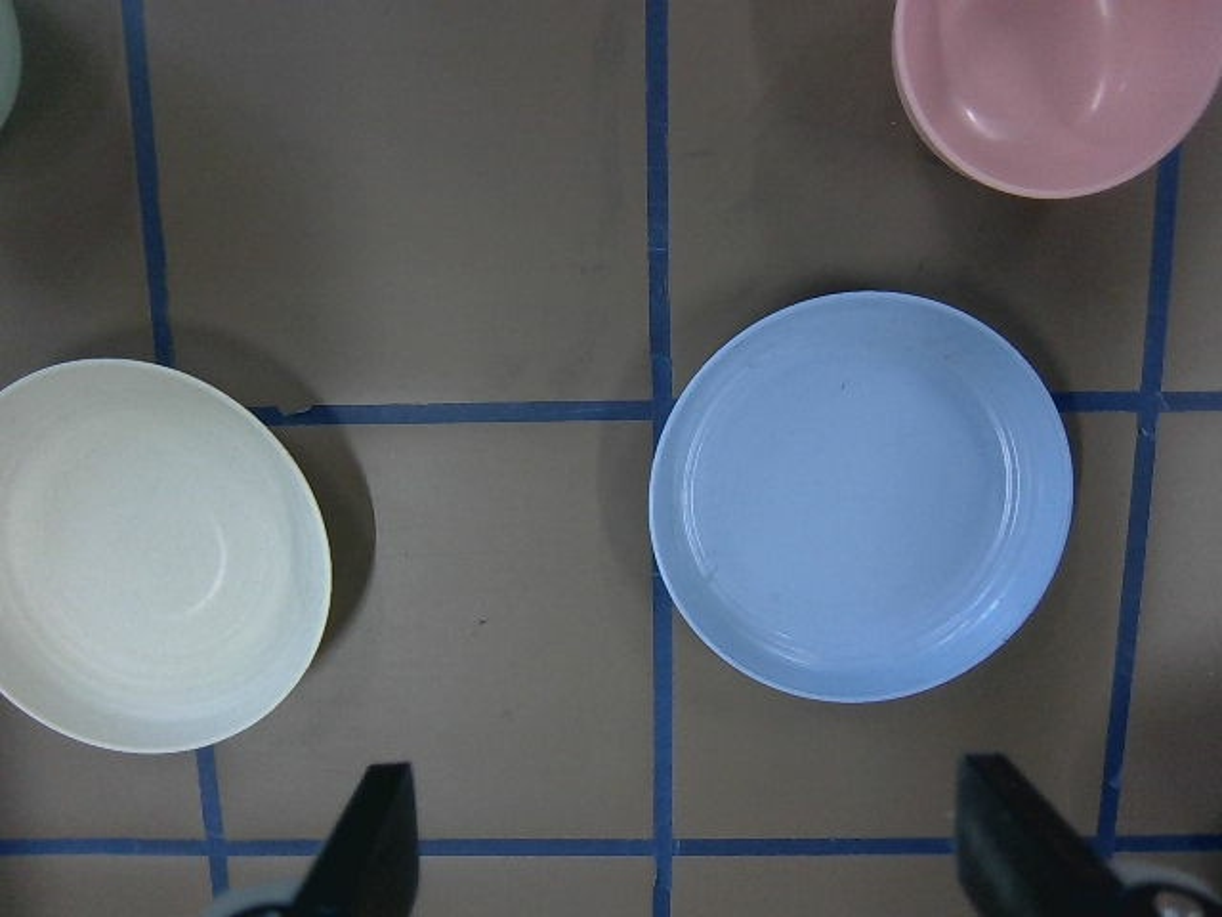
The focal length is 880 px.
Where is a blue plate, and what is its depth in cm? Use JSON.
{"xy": [860, 493], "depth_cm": 44.6}
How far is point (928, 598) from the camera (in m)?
0.45
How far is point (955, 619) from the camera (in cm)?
45.0
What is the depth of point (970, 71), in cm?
40.4
